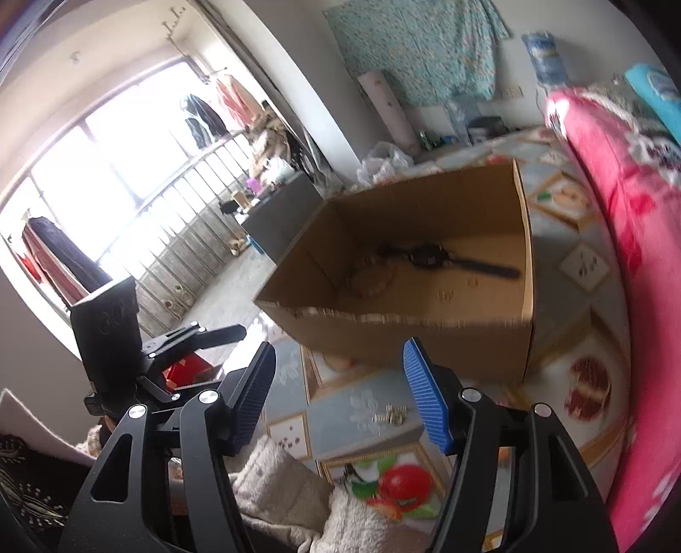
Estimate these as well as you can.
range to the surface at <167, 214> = 2.05 m
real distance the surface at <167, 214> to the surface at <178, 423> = 2.62 m
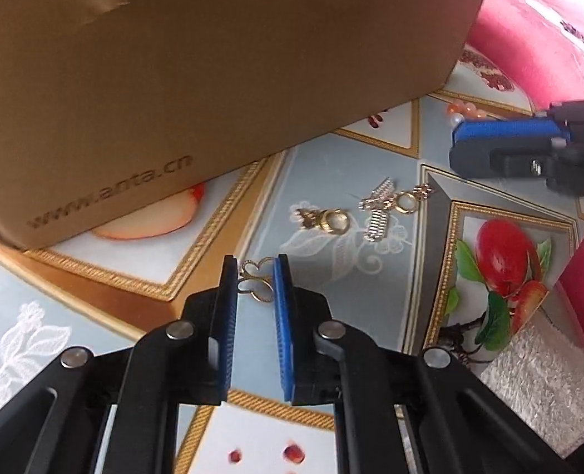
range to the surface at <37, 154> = 0.09 m
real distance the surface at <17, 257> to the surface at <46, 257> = 0.02 m
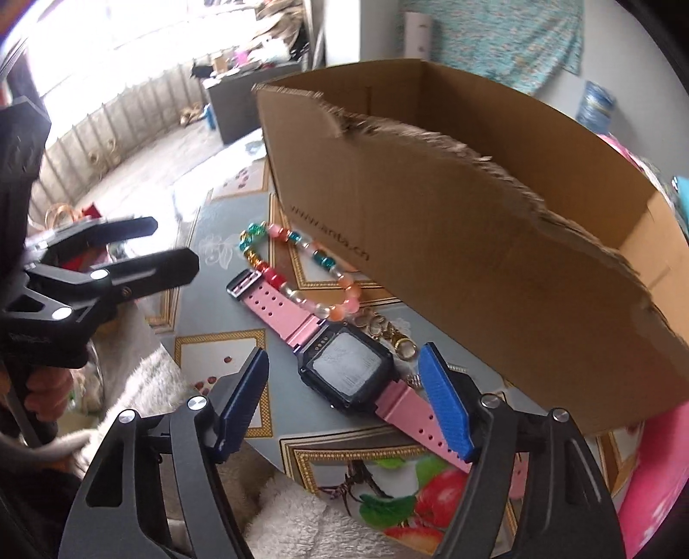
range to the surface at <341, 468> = 0.12 m
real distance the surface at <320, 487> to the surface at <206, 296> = 0.15 m
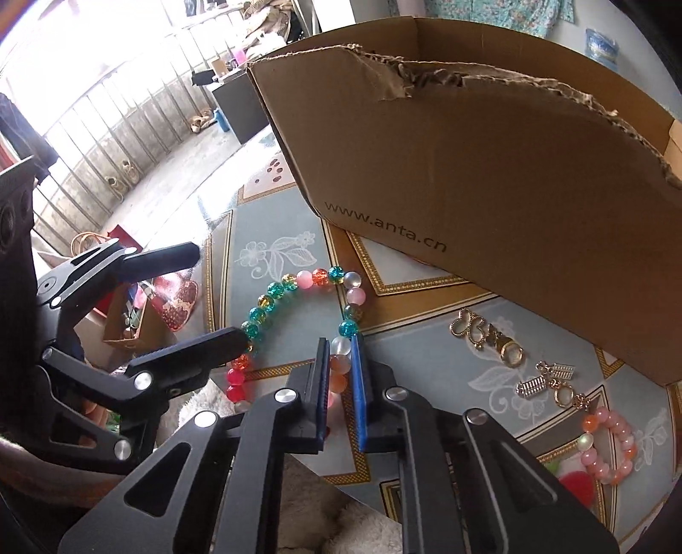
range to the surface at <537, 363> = 0.10 m
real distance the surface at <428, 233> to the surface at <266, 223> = 0.12 m
